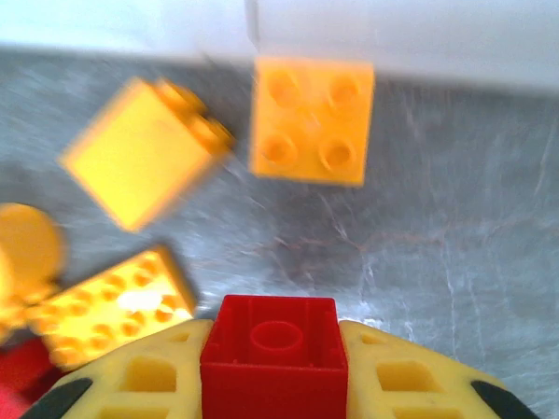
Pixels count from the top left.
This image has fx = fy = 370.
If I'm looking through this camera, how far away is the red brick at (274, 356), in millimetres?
~70 millimetres.

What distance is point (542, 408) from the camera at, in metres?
~0.148 metres.

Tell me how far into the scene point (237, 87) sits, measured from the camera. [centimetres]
~13.8 centimetres.

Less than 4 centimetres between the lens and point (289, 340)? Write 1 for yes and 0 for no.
0

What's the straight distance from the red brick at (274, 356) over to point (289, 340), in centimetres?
~0.7 centimetres.

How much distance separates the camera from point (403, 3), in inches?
~5.0 inches.

